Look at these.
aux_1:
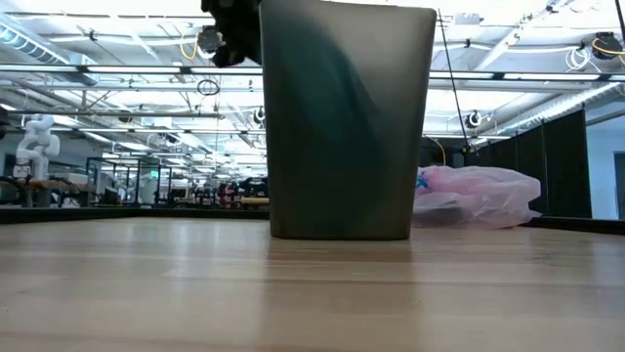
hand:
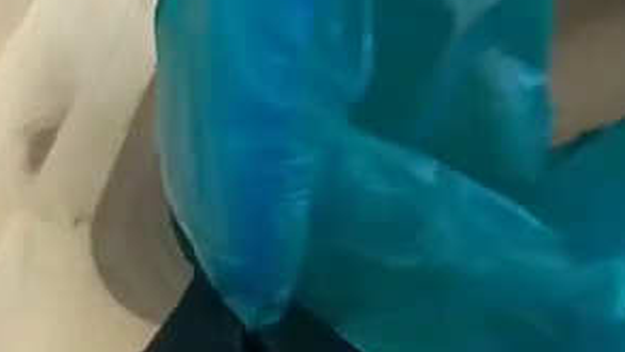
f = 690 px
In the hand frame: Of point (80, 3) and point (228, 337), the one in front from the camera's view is point (228, 337).
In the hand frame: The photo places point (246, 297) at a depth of 91 millimetres.
